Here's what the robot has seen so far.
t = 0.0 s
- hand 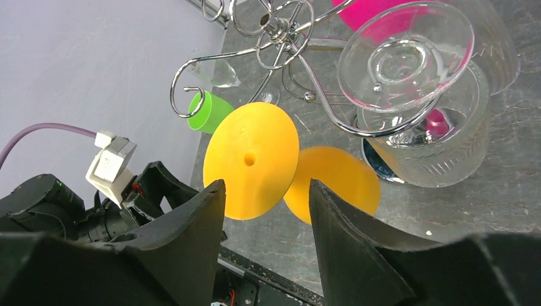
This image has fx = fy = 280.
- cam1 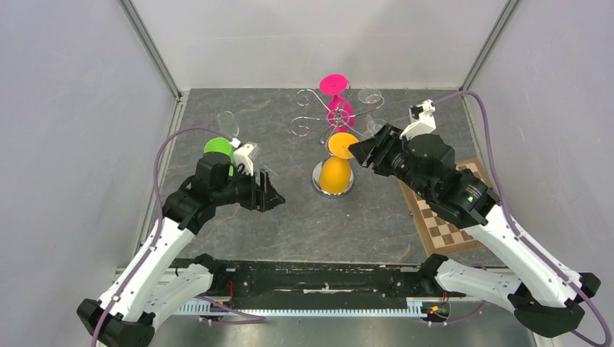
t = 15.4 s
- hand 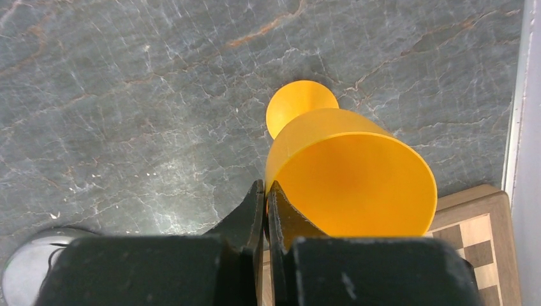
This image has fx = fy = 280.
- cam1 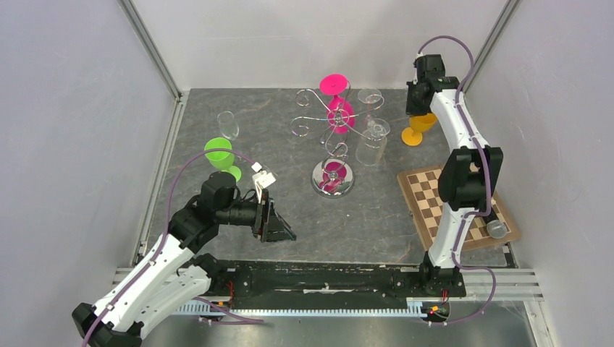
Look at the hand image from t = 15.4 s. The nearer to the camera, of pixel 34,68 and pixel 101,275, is pixel 101,275.
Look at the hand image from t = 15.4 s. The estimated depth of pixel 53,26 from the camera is 26.4cm.
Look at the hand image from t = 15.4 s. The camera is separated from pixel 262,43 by 27.1cm.
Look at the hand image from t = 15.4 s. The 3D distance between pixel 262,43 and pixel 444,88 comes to 19.4cm.
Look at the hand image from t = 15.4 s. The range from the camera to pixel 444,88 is 28.5cm.
